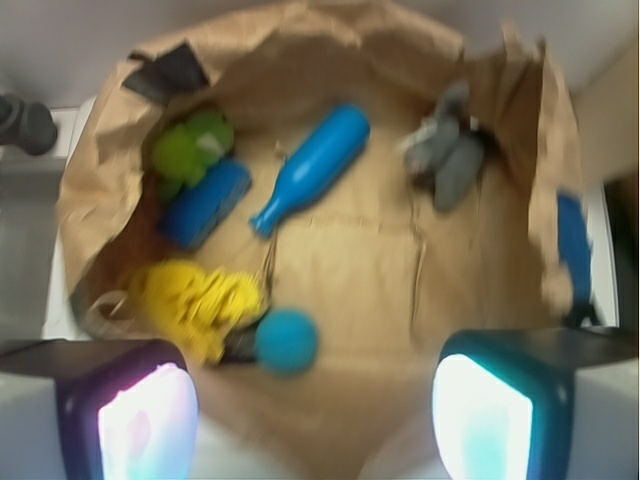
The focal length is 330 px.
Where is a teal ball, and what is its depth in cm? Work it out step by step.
Location: (287, 332)
Edge pixels: (287, 309), (287, 375)
Apparent span = 375 - 309 = 66 px
True span: about 4.1 cm
Distance = focal length * true span / apparent span = 330 * 4.1 / 66 = 20.5 cm
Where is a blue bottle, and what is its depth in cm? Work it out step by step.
Location: (336, 142)
Edge pixels: (257, 231), (362, 113)
Apparent span = sqrt((362 - 257)^2 + (231 - 113)^2) = 158 px
True span: about 11.3 cm
Distance = focal length * true span / apparent span = 330 * 11.3 / 158 = 23.6 cm
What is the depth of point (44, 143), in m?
0.274
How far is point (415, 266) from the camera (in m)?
0.240
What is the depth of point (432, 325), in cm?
23.1
